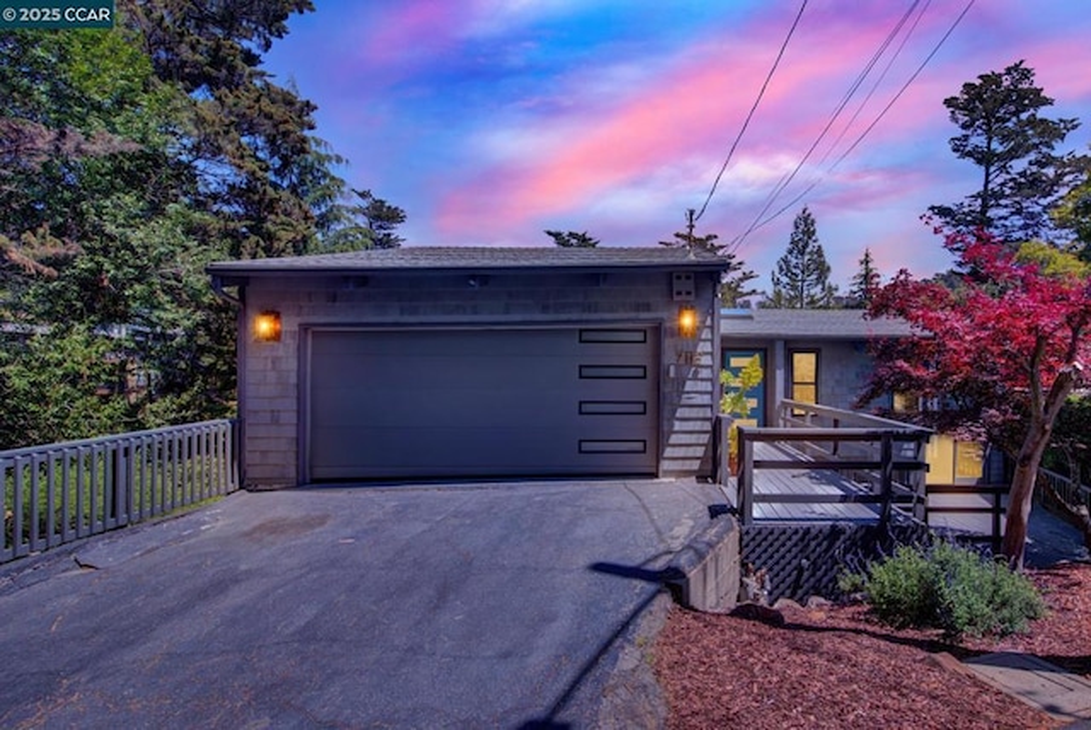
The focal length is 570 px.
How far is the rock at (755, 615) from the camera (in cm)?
386.7
